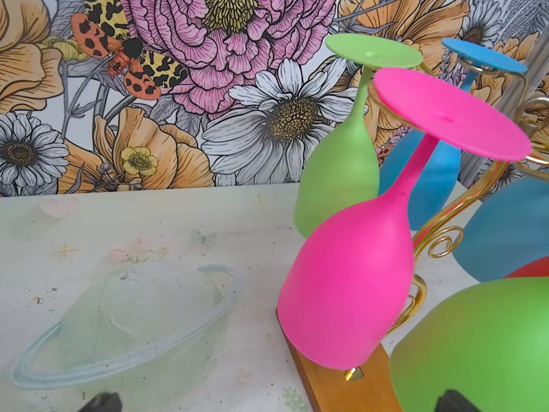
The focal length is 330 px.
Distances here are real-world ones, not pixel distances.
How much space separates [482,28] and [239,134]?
527 millimetres

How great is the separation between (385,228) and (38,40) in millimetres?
491

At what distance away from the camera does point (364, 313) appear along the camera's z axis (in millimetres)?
201

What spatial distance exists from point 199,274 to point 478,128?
0.412m

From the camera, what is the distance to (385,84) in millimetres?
156

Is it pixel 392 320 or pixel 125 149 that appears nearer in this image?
pixel 392 320

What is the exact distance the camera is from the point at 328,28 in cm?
56.0

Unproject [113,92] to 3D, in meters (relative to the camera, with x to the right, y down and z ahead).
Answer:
(-0.241, -0.157, 0.505)

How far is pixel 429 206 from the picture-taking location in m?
0.349

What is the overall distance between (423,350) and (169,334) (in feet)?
1.006

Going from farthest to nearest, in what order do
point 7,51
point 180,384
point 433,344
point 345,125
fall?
point 7,51, point 180,384, point 345,125, point 433,344

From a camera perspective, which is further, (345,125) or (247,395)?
(247,395)

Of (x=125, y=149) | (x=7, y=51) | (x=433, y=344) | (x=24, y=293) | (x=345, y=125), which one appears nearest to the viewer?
(x=433, y=344)

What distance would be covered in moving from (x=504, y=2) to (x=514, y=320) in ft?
2.348

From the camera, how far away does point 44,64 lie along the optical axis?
1.491ft

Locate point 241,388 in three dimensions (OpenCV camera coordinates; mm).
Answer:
(-40, 200, 372)

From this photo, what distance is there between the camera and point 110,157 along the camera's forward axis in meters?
0.562

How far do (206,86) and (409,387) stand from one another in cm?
48.7

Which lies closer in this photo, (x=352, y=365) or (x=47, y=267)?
(x=352, y=365)

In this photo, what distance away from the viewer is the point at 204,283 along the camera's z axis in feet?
1.543

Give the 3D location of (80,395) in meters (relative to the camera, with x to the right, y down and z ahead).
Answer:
(-0.203, 0.187, 0.336)

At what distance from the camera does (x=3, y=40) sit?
425mm

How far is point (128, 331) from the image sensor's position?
39.6 centimetres
